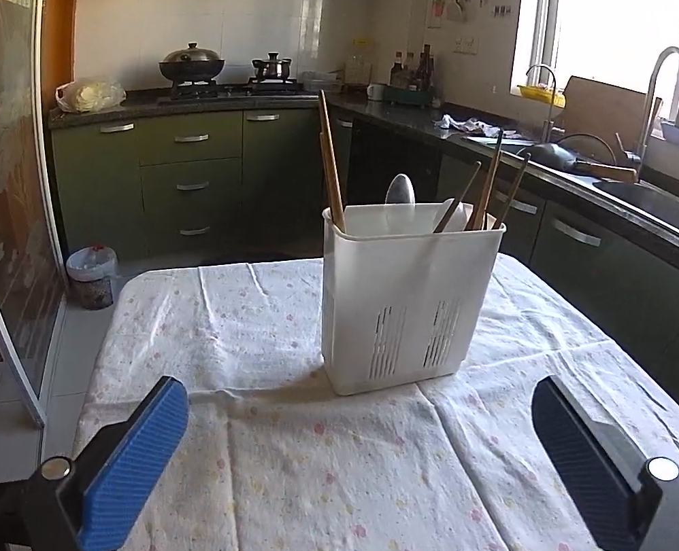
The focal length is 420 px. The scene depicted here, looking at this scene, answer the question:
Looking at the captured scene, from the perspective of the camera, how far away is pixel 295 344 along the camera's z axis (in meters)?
0.43

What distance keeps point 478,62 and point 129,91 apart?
179.9 cm

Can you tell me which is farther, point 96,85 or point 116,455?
point 96,85

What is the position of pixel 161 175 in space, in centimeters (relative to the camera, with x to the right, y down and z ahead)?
(-80.0, -44.2, 172.2)

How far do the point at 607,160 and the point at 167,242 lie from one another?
1.87 m

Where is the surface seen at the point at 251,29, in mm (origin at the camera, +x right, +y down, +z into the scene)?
(-512, -1381, 2035)

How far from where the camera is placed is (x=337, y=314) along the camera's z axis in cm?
32.9

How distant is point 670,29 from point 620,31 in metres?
0.22

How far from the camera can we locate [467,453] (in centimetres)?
31.2

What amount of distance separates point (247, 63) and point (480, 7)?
4.258ft

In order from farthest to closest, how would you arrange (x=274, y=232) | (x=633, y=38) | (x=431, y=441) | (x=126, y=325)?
1. (x=274, y=232)
2. (x=633, y=38)
3. (x=126, y=325)
4. (x=431, y=441)

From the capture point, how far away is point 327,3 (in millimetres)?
2122

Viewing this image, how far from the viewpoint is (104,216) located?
168.5 centimetres

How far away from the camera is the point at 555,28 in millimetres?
1351

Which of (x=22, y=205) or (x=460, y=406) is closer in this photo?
(x=460, y=406)

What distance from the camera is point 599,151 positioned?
1.11m

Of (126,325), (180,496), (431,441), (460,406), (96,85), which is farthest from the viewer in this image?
(96,85)

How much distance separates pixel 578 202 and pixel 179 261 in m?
1.77

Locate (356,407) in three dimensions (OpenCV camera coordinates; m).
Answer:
(0.015, 0.116, 0.355)

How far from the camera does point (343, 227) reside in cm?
31.0

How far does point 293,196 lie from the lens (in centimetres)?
205.2

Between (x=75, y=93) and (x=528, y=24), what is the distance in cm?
197.1

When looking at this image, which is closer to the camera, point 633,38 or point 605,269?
point 605,269
